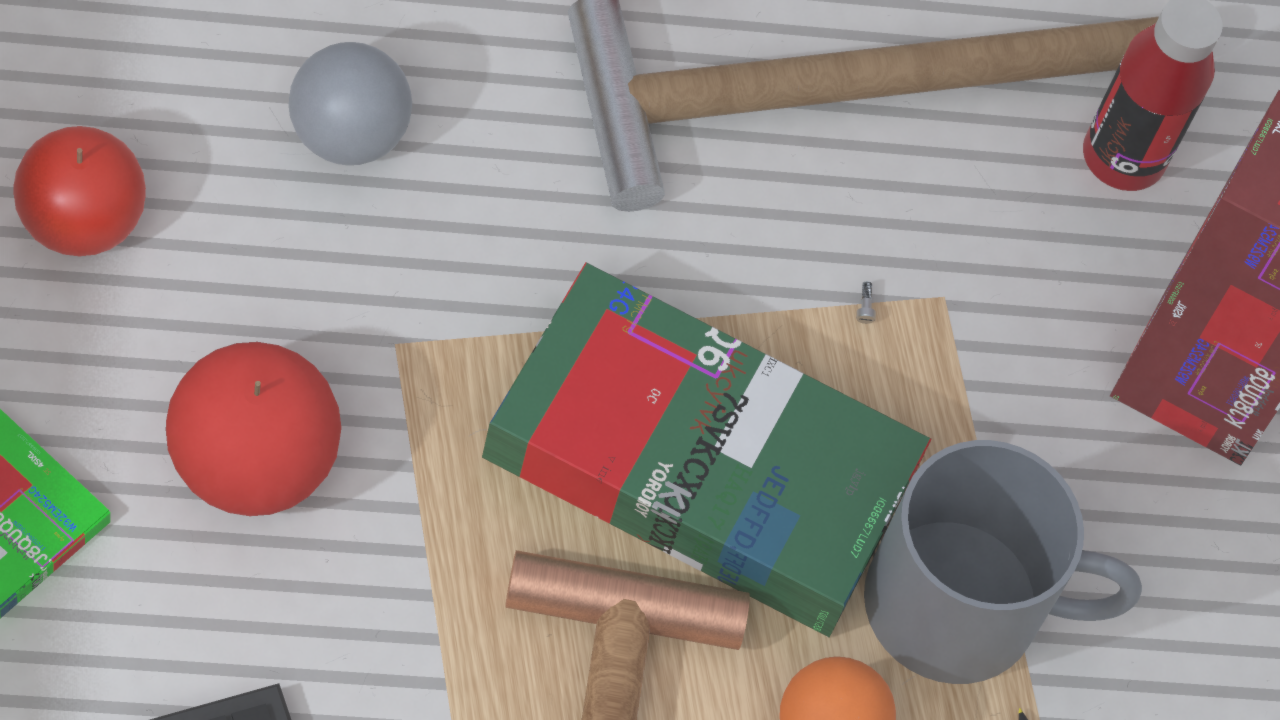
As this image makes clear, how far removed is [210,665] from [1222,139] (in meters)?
0.590

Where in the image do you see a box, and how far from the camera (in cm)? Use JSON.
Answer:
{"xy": [705, 448], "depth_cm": 168.9}

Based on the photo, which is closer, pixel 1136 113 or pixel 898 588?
pixel 898 588

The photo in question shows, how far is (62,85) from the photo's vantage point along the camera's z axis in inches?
69.89

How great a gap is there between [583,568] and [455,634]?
0.219ft

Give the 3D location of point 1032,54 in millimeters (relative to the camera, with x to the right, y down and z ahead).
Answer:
(198, -154, 1831)

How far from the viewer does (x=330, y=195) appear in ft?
5.800

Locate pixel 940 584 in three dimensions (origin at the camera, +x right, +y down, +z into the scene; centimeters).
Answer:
(13.4, 10.0, 161.8)

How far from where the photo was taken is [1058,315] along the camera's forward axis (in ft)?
5.882

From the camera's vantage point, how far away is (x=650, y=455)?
5.524 feet

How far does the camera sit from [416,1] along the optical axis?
182.5 cm

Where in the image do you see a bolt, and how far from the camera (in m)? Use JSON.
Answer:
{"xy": [866, 308], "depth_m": 1.769}

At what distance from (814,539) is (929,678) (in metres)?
0.088

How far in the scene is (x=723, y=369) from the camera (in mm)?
1709

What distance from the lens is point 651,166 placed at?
5.812 feet

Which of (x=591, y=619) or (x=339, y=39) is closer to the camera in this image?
(x=591, y=619)

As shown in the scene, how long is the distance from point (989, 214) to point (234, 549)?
1.377 feet

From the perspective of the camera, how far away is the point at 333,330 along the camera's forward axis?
5.692 ft
